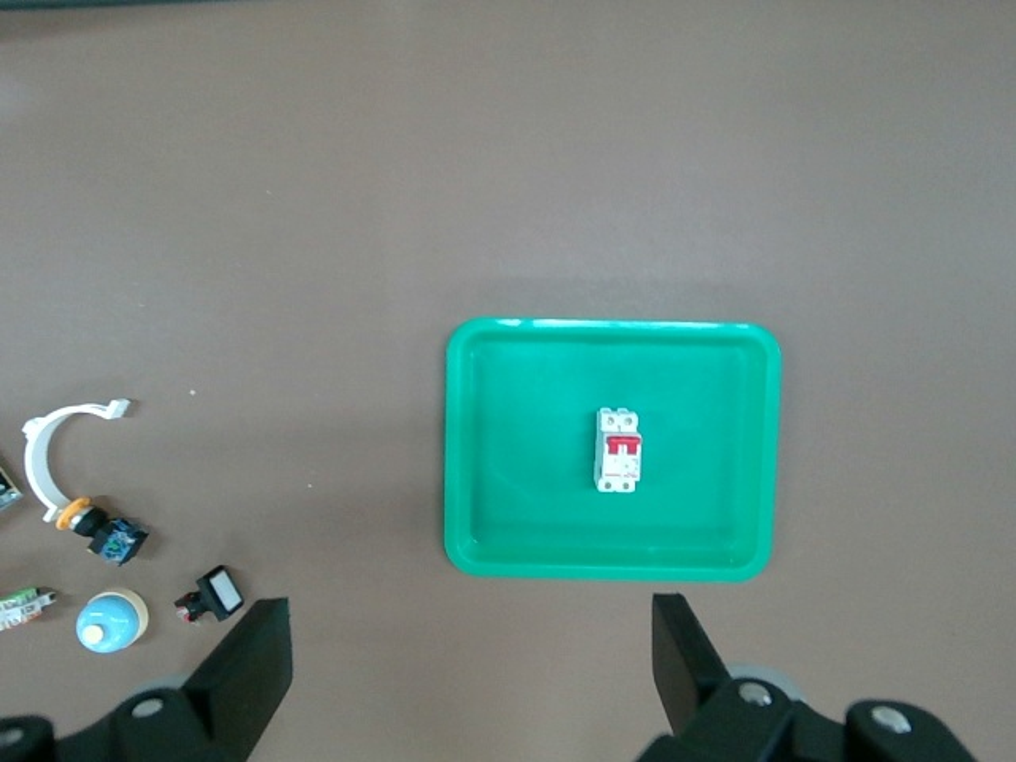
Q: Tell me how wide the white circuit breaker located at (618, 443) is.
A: 0.044 m.
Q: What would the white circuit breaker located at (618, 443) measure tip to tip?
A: 0.082 m.
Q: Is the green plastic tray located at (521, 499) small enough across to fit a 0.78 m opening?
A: Yes.
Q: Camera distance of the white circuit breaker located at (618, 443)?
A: 0.577 m.
